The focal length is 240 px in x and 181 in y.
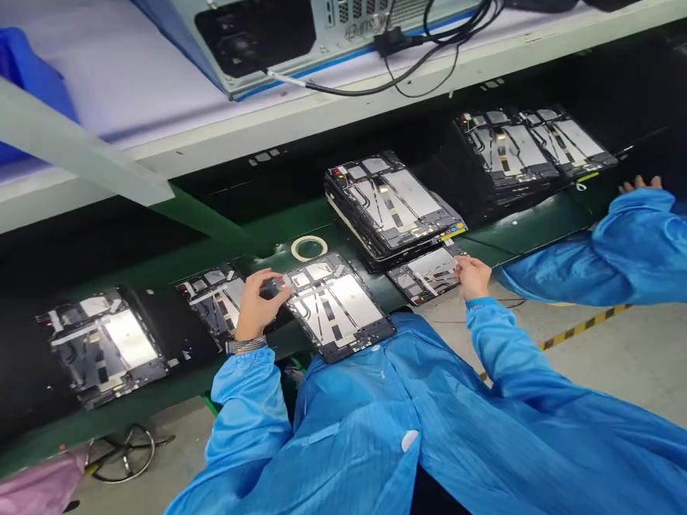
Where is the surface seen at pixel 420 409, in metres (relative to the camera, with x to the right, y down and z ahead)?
(0.075, 0.193, 0.227)

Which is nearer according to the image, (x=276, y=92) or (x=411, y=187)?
(x=276, y=92)

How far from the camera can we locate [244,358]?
0.40m

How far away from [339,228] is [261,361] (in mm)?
475

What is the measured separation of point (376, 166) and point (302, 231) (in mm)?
354

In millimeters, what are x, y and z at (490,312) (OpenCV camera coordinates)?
(272, 135, 429)

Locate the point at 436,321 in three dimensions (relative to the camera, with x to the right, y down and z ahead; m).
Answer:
(0.537, 0.491, 1.365)

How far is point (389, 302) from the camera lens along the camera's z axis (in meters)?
0.70

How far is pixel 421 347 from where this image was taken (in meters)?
0.45

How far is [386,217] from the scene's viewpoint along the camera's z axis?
1.468 ft

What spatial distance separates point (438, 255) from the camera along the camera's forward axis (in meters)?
0.69

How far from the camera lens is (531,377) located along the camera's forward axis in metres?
0.35

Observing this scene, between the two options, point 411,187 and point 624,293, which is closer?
point 411,187

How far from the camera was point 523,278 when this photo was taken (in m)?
0.90

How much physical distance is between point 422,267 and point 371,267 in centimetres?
15.0

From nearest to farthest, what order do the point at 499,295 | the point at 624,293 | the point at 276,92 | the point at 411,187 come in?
the point at 276,92
the point at 411,187
the point at 624,293
the point at 499,295

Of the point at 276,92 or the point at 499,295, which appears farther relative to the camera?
the point at 499,295

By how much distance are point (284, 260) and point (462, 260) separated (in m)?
0.48

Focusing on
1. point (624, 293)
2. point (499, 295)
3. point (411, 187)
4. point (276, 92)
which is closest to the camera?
point (276, 92)

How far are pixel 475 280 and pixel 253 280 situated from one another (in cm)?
44.1

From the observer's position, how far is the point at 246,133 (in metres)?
0.33

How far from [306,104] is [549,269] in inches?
39.02

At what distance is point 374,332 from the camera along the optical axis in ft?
1.50
